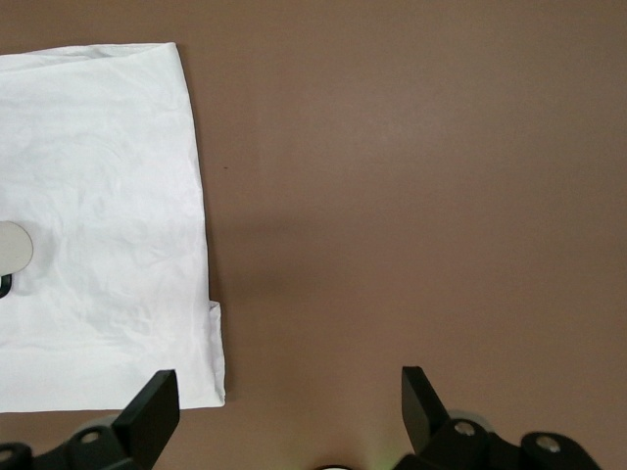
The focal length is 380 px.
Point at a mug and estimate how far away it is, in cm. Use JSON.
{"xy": [11, 247], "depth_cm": 57.4}
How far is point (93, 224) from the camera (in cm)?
61.2
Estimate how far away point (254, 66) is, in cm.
57.3
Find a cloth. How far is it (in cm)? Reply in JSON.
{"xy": [97, 196], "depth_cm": 60.5}
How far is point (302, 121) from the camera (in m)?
0.586
